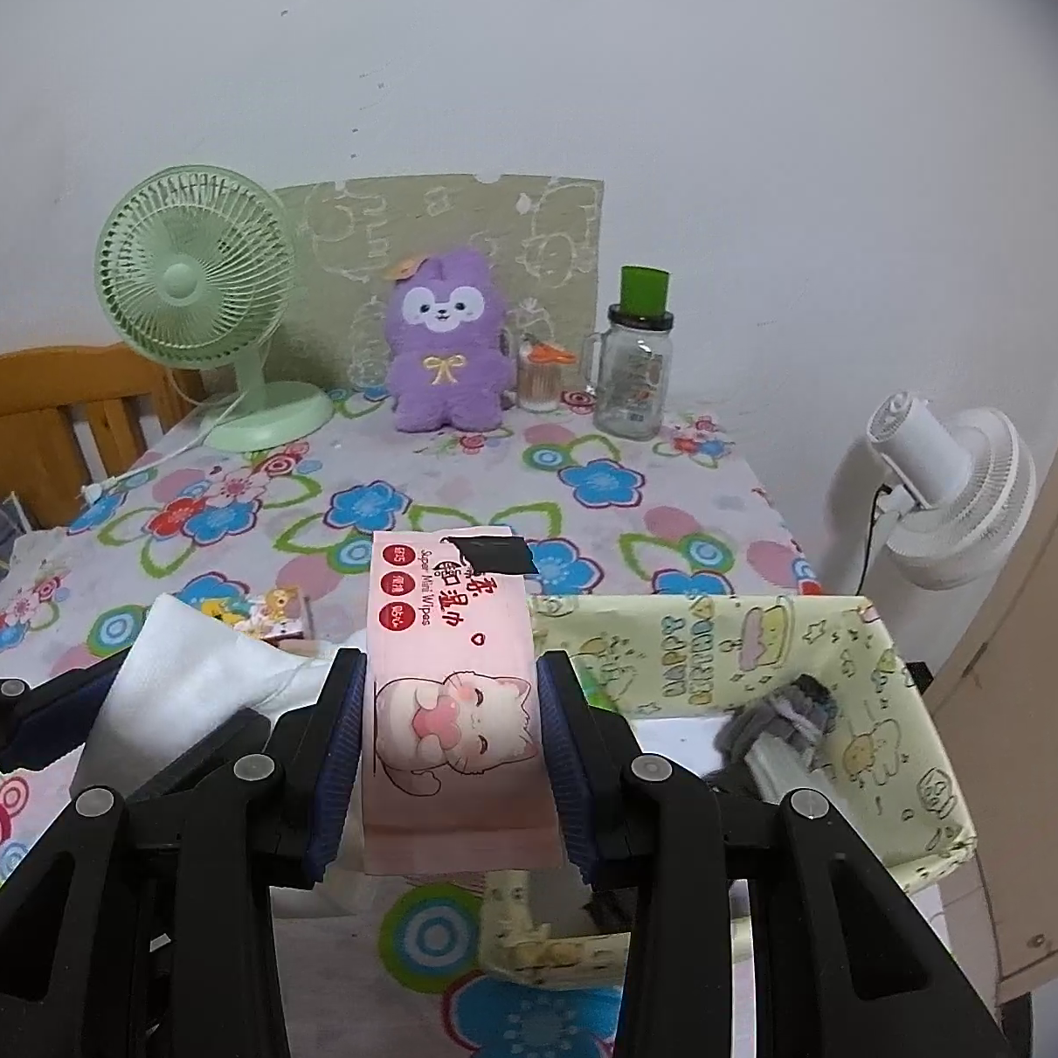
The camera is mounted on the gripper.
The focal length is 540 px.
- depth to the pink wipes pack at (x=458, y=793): 4.0 in
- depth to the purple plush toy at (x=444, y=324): 22.0 in
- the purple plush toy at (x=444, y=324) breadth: 4.9 in
